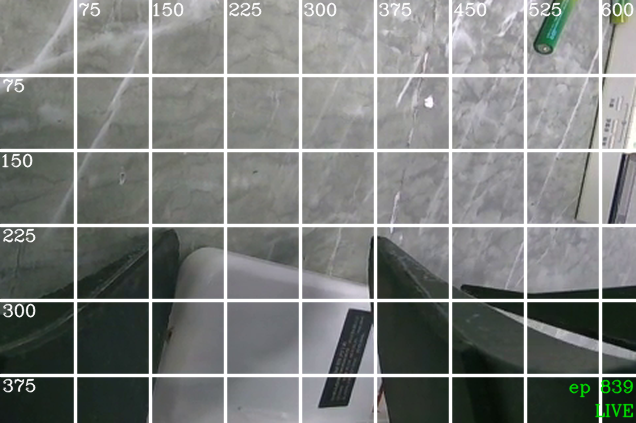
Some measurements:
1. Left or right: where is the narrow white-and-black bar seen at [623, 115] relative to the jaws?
Right
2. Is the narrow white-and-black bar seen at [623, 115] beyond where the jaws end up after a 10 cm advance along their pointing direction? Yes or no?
Yes
